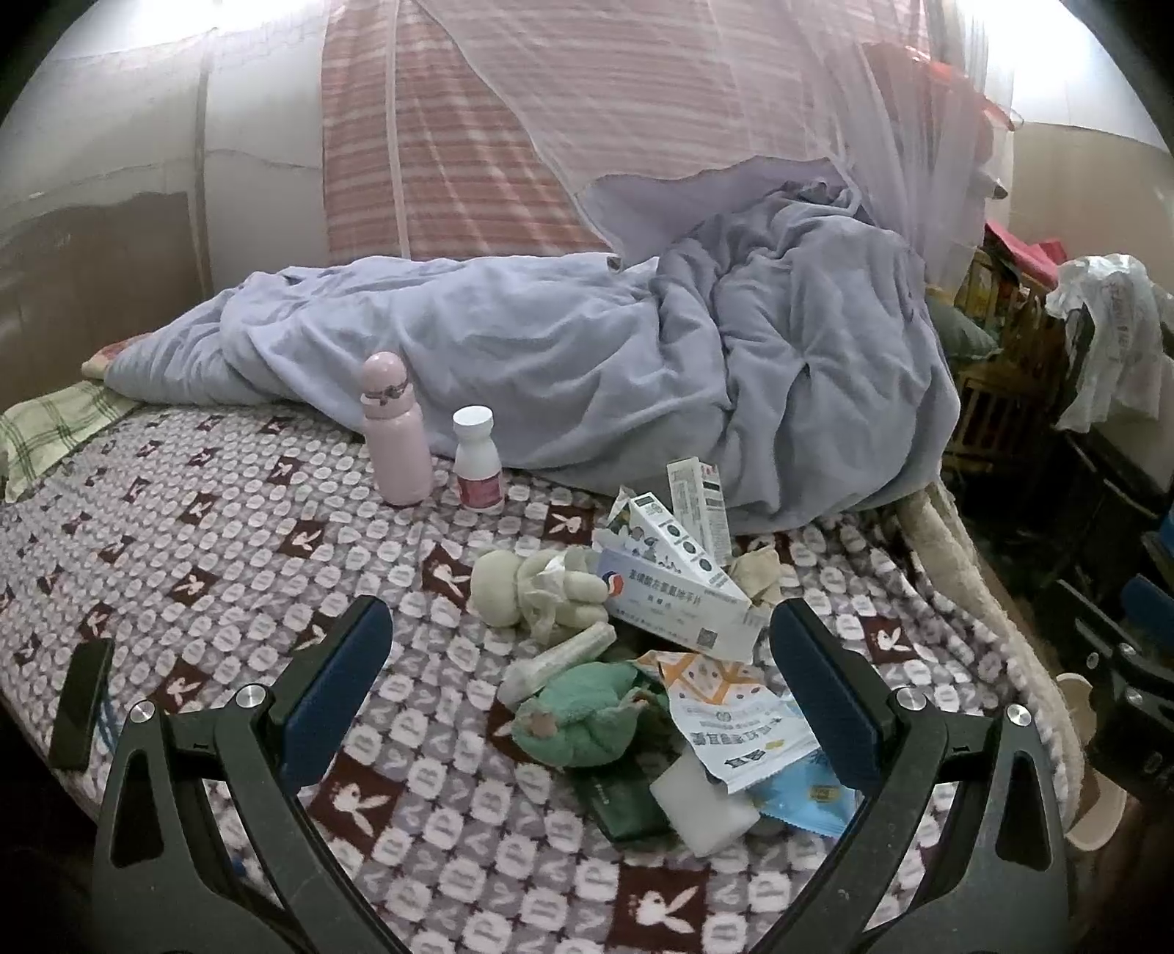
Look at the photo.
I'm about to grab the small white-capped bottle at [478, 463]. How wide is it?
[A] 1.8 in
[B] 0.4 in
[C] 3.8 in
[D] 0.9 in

[A] 1.8 in

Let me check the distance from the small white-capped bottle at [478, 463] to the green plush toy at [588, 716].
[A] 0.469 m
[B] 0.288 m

[B] 0.288 m

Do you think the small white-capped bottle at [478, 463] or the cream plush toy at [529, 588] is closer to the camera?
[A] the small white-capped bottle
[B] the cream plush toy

[B] the cream plush toy

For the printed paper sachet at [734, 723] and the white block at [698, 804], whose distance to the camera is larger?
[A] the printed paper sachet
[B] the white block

[A] the printed paper sachet

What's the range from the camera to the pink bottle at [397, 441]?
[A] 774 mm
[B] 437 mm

[B] 437 mm

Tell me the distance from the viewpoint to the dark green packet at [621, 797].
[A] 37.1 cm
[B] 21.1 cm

[B] 21.1 cm

